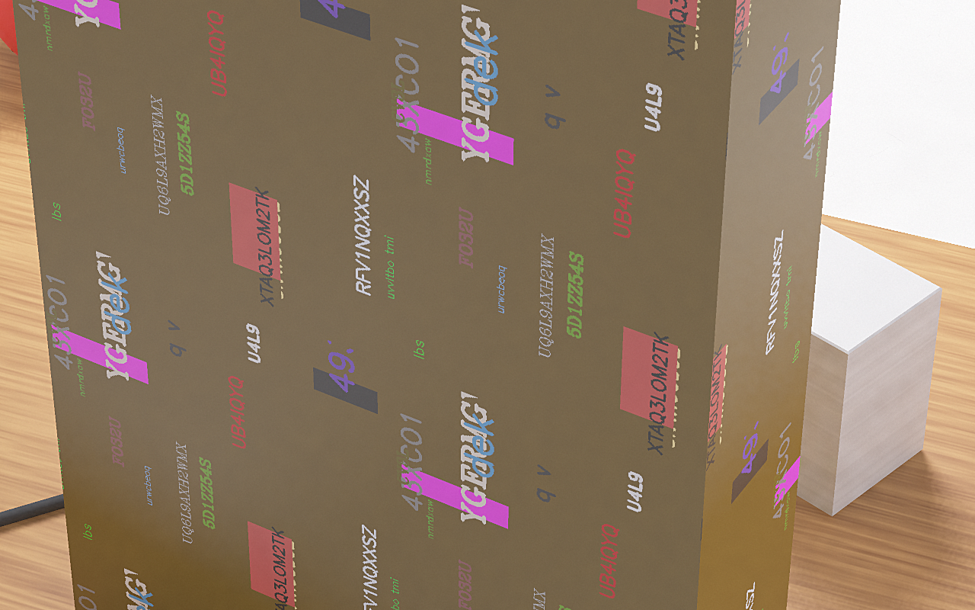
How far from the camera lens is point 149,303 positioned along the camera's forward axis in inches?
33.28

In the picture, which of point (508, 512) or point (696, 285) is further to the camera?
point (508, 512)

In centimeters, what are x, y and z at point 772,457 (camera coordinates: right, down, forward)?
(7.5, 4.0, 80.9)

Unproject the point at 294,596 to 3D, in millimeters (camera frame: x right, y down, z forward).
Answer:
(-56, 84, 881)

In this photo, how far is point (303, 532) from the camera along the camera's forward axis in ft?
2.833

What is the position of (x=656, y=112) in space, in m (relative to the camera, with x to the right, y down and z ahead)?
(0.039, -0.045, 0.712)

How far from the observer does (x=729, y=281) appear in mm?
737

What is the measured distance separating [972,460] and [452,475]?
25.6cm

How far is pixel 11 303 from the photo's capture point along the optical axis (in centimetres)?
107.3

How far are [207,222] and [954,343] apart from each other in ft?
1.120

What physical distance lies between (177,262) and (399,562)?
0.340 feet

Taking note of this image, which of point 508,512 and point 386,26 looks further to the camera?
point 508,512

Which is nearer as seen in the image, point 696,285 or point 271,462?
point 696,285

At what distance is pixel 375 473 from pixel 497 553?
0.041m

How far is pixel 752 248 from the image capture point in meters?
0.743

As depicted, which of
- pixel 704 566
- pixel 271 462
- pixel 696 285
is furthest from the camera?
pixel 271 462

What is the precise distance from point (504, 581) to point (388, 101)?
14.8 centimetres

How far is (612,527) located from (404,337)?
7.3 cm

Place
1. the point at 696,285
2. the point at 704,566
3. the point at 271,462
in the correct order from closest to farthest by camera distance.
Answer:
the point at 696,285 < the point at 704,566 < the point at 271,462

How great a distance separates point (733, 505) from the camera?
79.3 centimetres

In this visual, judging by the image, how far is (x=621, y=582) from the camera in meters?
0.804

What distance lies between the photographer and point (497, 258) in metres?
0.765

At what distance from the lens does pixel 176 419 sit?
86.6 centimetres
